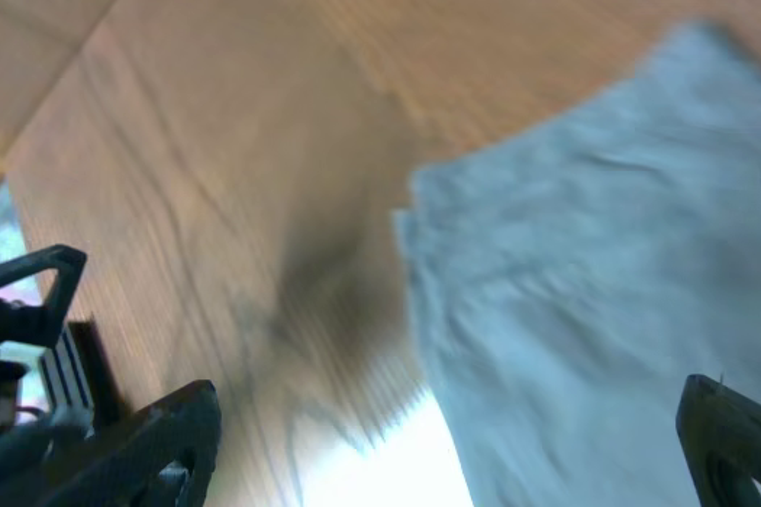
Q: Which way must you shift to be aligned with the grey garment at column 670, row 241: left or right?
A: Right
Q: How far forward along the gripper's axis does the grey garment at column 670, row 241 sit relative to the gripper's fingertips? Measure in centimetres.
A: 17.3 cm
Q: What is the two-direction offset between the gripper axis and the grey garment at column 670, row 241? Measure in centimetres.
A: Right 12.7 cm; down 3.8 cm
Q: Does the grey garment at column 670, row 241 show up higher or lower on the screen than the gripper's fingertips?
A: Higher
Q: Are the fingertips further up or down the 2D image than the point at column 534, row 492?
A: Up
